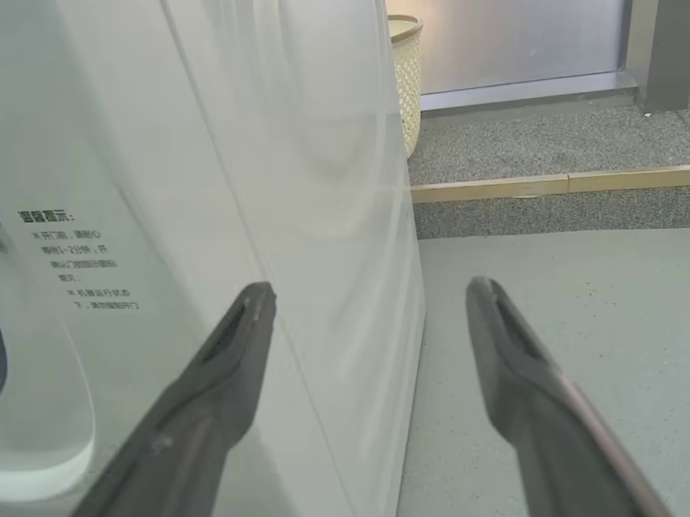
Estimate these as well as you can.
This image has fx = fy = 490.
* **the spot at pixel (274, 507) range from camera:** 28.5 cm
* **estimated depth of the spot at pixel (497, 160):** 93.5 cm
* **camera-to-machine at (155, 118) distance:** 17.0 cm
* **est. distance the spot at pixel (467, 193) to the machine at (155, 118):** 78.8 cm
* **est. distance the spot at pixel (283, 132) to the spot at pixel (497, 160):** 75.5 cm
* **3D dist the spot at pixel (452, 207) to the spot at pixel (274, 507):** 72.5 cm
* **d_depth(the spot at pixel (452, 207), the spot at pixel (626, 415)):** 32.4 cm
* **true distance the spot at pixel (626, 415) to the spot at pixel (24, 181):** 66.9 cm
